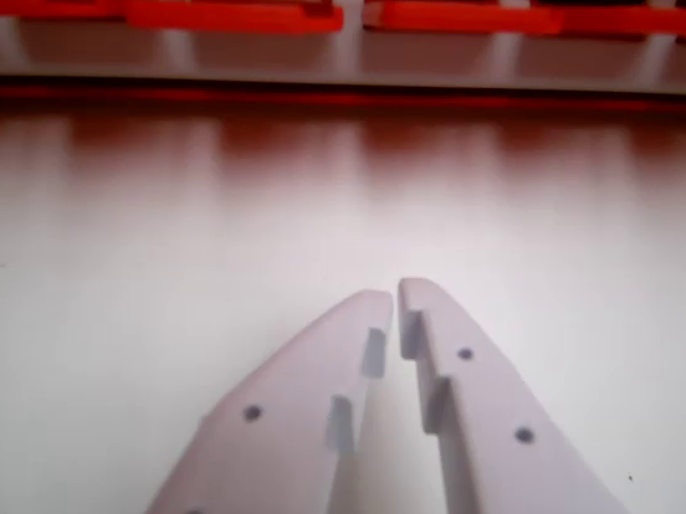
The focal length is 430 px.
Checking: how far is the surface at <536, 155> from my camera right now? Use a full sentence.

The z-distance from the camera to the surface at <536, 155> is 0.100 metres.

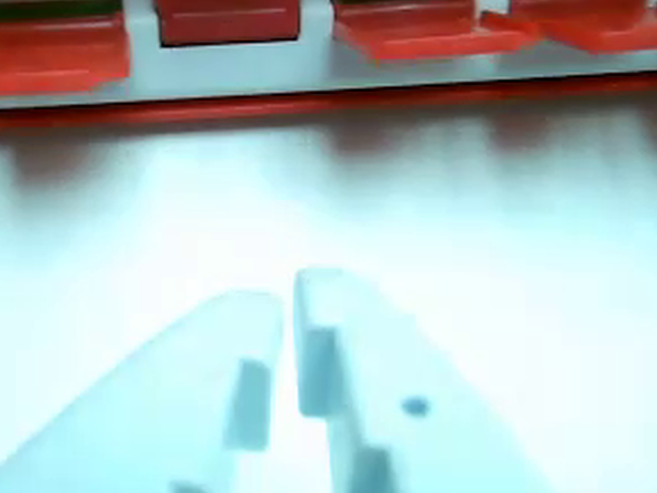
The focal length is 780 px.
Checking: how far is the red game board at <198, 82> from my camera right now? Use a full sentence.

The z-distance from the camera to the red game board at <198, 82> is 0.145 metres.

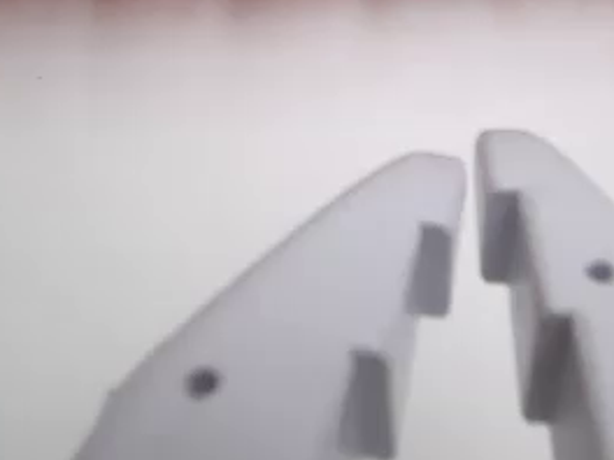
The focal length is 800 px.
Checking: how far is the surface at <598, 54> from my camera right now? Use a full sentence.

The z-distance from the camera to the surface at <598, 54> is 0.182 metres.

